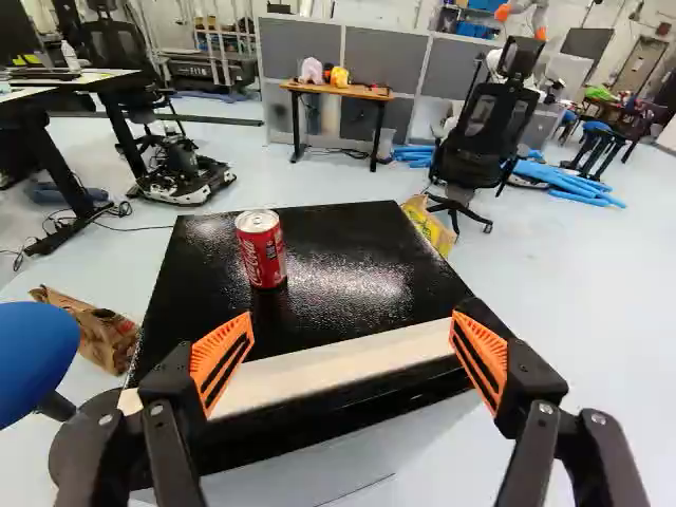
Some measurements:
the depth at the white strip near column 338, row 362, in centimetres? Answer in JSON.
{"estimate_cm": 29.8}
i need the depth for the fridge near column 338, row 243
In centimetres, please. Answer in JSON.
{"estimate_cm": 47.1}
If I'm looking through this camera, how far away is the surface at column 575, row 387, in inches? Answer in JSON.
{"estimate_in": 45.0}
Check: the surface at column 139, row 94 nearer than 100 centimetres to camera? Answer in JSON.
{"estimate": false}
